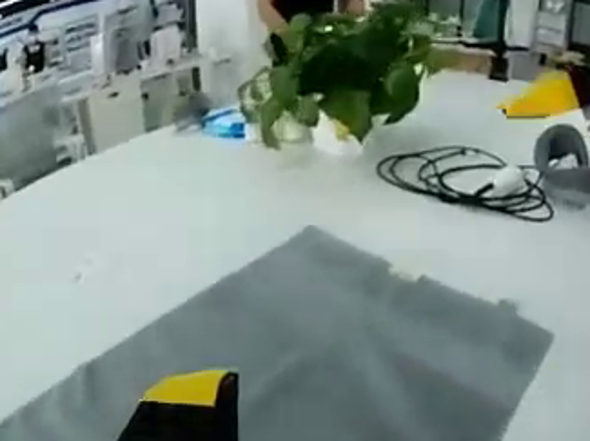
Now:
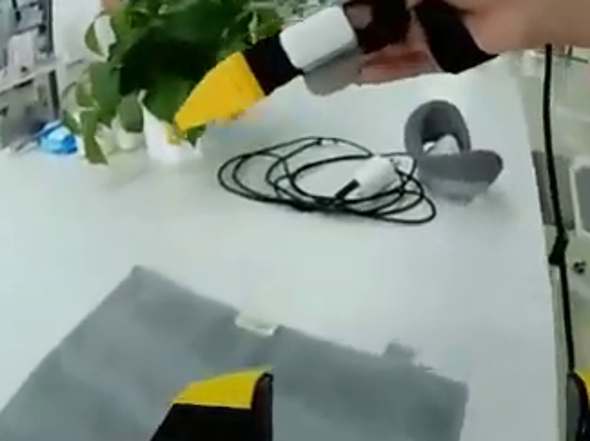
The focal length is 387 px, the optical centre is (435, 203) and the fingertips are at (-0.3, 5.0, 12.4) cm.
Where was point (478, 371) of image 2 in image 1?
[564, 325]
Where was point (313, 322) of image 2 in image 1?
[448, 277]
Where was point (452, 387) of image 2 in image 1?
[543, 333]
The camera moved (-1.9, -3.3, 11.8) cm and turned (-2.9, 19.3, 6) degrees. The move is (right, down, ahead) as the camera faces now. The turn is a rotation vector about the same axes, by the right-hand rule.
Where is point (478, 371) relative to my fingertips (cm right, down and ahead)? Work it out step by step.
Match in image 1: (564, 325)
Lens distortion: noticeable, but triangulation still works here
With the camera's turn undone = (564, 325) rotated by (2.9, -19.3, -6) degrees = (439, 291)
Disparity in y = 291 − 371 = -80 px
Pixels from centre = 291 − 203 = 88 px
Depth = (focal length × move down − pixels from centre × move ahead) / disparity = (387 × (-3.3) − 88 × 11.8) / (-80) = (-1277.1 − 1038.4) / (-80) = -2315.5 / (-80) = 28.9 cm
Right of the camera ≈ 3.4 cm
Down from the camera ≈ 13.6 cm
From the fingertips = (right, down, depth) − fingertips = (3.4, 13.6, 28.9) − (-0.3, 5.0, 12.4) = (3.7, 8.6, 16.5) cm
Between the fingers? no
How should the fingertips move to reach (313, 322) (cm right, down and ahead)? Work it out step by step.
Match in image 1: (448, 277)
Lens distortion: too large to triangulate
Depth by eye ≈ 30.6 cm
Right of the camera ≈ -10.4 cm
Down from the camera ≈ 10.1 cm
From the fingertips = (right, down, depth) − fingertips = (-10.4, 10.1, 30.6) − (-0.3, 5.0, 12.4) = (-10.1, 5.1, 18.2) cm
Between the fingers? no
